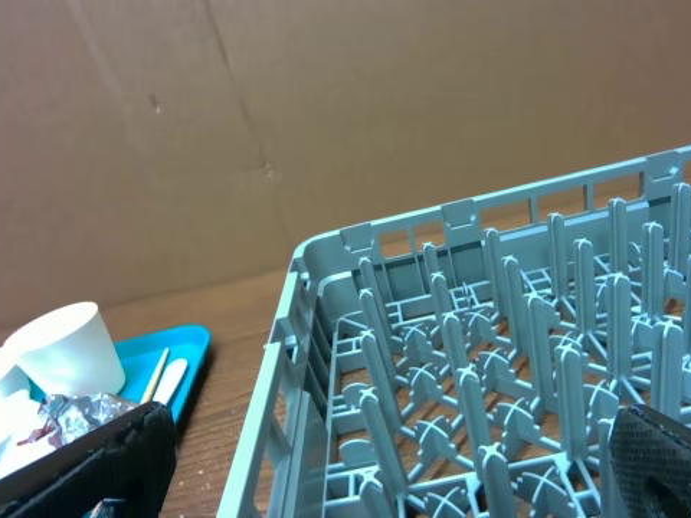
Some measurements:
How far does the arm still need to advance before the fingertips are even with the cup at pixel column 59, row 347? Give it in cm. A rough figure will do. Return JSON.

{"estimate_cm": 25}

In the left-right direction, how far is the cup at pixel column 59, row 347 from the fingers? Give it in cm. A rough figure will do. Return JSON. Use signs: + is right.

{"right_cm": -28}

